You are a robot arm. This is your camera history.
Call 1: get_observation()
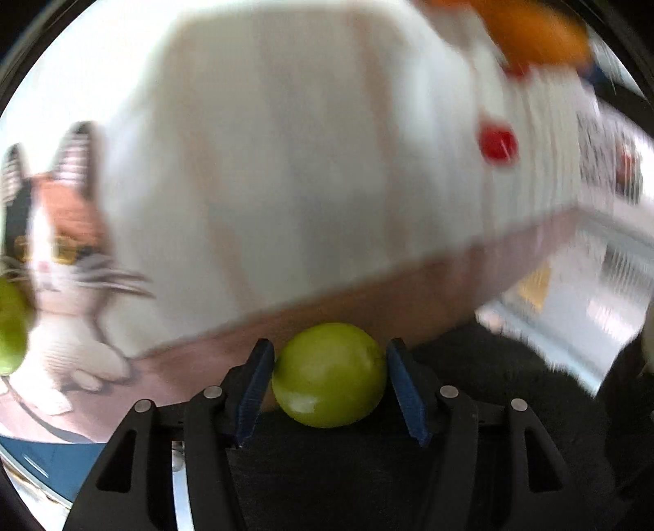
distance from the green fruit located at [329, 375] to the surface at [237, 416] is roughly four centimetres
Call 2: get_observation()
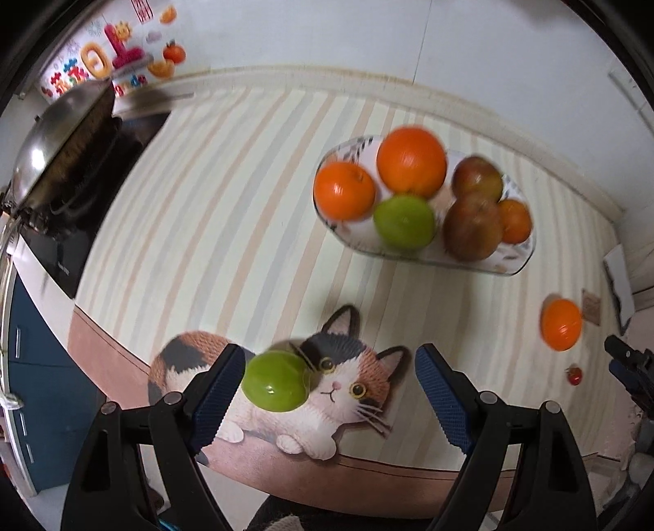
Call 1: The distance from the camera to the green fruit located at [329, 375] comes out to ten centimetres.
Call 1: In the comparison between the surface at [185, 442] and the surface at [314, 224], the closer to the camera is the surface at [185, 442].
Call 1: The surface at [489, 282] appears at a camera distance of eighteen centimetres.
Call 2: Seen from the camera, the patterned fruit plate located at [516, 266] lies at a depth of twenty-three centimetres.
